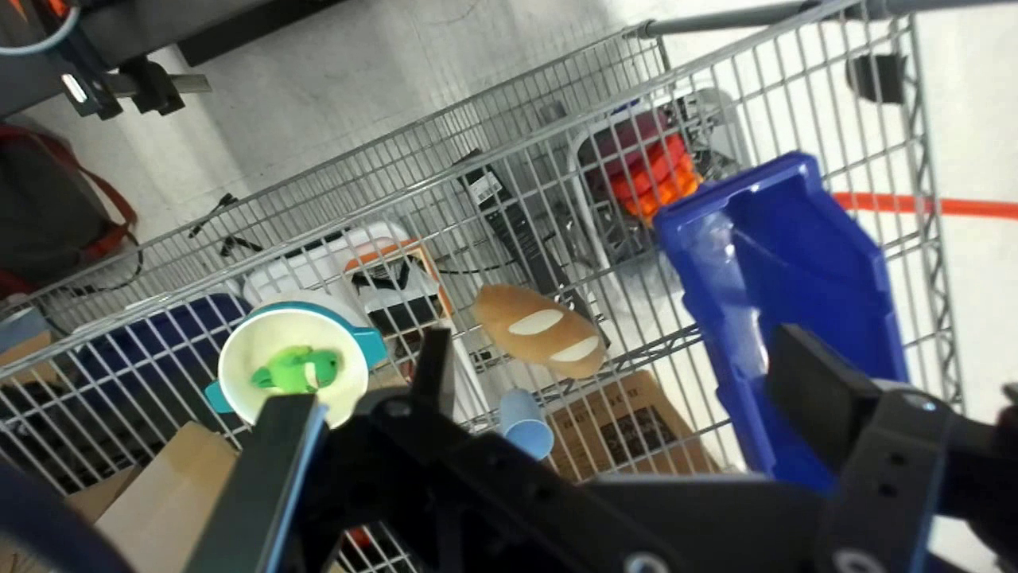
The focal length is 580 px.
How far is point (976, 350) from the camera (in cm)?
156.0
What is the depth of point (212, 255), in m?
1.19
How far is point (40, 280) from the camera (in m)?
1.10
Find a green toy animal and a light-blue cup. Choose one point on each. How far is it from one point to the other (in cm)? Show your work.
Green toy animal: at (299, 368), depth ≈ 52.6 cm
Light-blue cup: at (521, 410), depth ≈ 55.7 cm
Gap in the image plane ≈ 20.5 cm
Depth gap = 55.7 − 52.6 = 3.1 cm
Distance = √(gap in the image plane² + depth gap²) = √(20.5² + 3.1²) = 20.7 cm
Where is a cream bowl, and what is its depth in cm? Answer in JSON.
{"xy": [274, 327], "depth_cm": 51.5}
